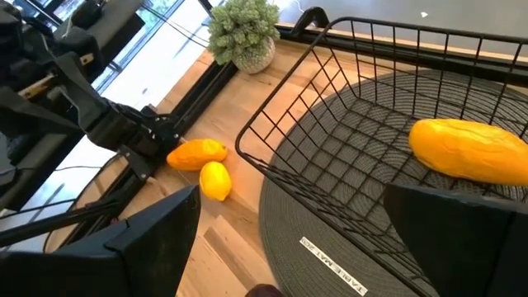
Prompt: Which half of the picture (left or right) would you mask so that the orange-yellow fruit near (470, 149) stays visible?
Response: left

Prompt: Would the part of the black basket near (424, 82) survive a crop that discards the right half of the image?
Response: no

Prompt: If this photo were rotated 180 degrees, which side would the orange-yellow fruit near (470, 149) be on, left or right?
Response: left

